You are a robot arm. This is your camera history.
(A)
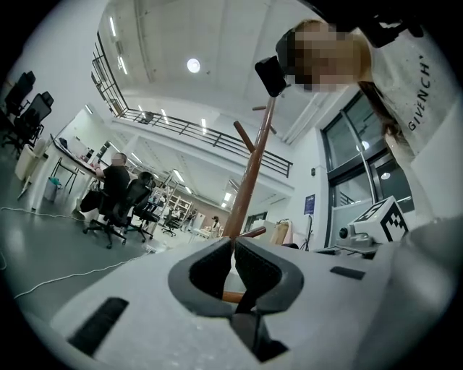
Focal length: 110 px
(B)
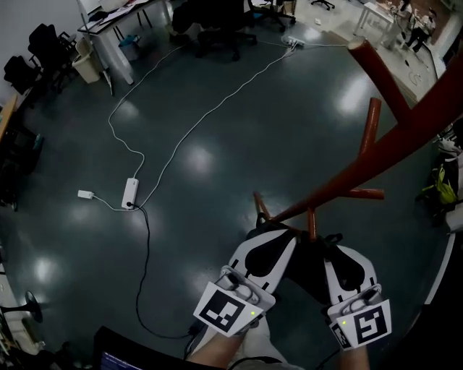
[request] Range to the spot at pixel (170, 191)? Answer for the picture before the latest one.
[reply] Around 3.13 metres.
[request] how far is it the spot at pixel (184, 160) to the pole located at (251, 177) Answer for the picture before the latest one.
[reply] Close to 4.03 metres.
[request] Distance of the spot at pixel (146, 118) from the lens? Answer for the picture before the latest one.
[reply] It's about 3.47 metres away.
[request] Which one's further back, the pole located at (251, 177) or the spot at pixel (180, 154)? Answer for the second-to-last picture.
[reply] The spot at pixel (180, 154) is deeper.
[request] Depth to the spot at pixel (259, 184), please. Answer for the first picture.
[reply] 3.15 metres from the camera.
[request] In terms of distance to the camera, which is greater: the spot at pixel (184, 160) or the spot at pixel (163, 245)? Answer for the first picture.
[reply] It's the spot at pixel (184, 160).
